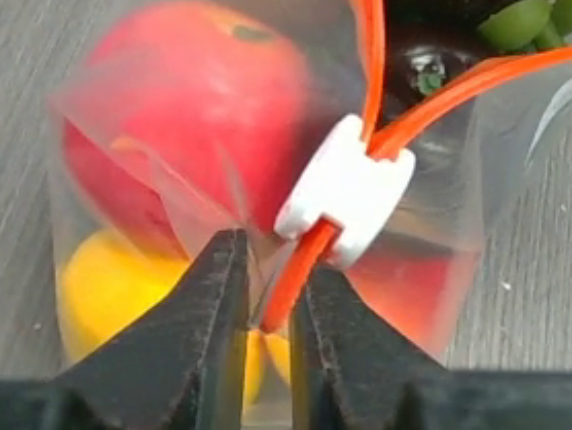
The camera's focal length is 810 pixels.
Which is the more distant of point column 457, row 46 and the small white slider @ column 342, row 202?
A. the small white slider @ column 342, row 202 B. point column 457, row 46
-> B
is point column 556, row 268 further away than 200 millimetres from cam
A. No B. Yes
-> B
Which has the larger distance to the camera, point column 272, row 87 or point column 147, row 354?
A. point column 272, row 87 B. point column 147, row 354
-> A
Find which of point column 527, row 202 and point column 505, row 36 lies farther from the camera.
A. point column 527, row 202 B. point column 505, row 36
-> A
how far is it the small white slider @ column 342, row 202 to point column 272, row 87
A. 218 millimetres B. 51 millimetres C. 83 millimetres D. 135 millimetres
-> C
